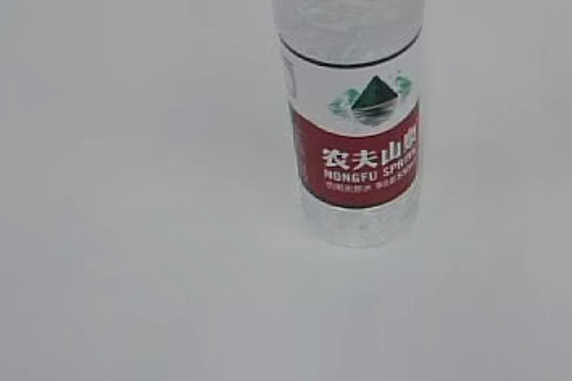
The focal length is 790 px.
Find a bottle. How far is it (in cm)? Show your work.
Pixel: (350, 70)
Endpoints: (284, 68), (422, 68)
Apparent size = 422 - 284 = 138 px
Actual size ~ 6.3 cm
Depth = focal length * actual size / apparent size = 790 * 6.3 / 138 = 36.1 cm
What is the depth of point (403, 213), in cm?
42.9
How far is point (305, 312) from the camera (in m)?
0.415
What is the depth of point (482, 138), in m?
0.486
